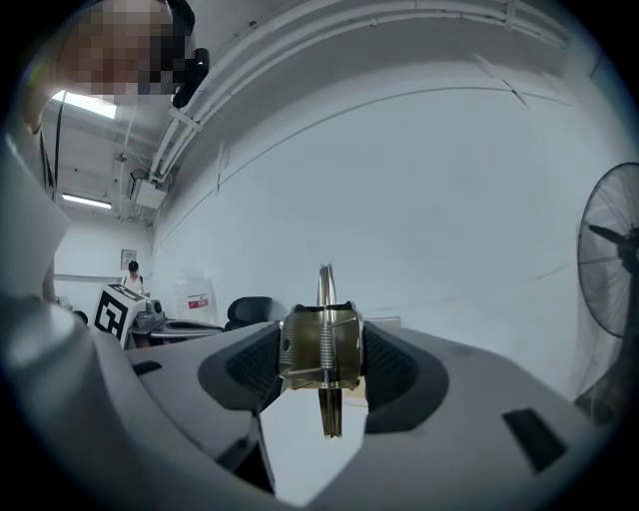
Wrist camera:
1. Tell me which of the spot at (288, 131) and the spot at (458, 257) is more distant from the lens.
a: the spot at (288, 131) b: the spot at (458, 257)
a
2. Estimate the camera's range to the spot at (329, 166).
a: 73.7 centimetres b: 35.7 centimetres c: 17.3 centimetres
a
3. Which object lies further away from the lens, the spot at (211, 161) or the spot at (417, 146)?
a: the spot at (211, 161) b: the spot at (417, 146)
a
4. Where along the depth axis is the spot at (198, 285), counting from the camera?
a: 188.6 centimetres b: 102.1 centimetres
b
